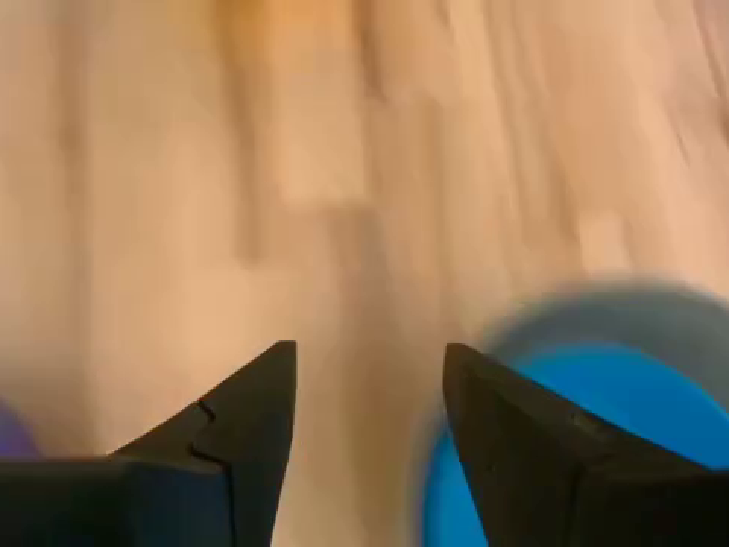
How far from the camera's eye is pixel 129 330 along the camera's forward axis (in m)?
0.217

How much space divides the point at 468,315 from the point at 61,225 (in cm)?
19.7

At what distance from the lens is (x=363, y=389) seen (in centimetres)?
22.3

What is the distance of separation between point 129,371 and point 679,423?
0.225 metres

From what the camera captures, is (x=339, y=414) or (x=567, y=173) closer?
(x=339, y=414)

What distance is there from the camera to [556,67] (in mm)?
269

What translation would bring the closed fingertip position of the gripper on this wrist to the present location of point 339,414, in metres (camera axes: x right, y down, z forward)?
(-0.015, 0.044, 0.110)

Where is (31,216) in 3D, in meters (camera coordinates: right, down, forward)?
(-0.159, -0.027, 0.223)

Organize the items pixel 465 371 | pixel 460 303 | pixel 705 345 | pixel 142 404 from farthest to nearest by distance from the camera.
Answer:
pixel 460 303
pixel 142 404
pixel 705 345
pixel 465 371

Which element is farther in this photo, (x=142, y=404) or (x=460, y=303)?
(x=460, y=303)

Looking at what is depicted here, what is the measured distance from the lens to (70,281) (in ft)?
0.717

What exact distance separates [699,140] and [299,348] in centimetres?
23.5

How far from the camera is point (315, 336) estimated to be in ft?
0.740

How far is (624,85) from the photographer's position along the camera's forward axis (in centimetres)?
27.1

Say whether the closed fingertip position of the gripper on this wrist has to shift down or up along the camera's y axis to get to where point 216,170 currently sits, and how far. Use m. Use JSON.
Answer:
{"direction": "up", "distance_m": 0.069}

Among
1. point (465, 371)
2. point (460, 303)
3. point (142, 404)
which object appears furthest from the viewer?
point (460, 303)

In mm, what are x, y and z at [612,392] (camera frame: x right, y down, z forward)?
(94, 45, 192)

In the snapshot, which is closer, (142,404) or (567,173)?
(142,404)

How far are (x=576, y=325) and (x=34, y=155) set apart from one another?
258mm

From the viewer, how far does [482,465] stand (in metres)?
0.087

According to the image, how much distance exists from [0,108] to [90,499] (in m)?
0.276

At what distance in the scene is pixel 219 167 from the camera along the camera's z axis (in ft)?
0.779

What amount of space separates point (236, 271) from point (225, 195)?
0.038 meters

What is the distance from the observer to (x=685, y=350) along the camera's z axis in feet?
0.632

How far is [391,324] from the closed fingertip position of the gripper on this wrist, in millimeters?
121

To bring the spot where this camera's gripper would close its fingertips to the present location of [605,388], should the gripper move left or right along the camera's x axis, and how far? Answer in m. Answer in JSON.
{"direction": "right", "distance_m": 0.088}

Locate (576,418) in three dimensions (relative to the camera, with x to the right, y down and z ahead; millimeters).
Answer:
(31, 21, 73)
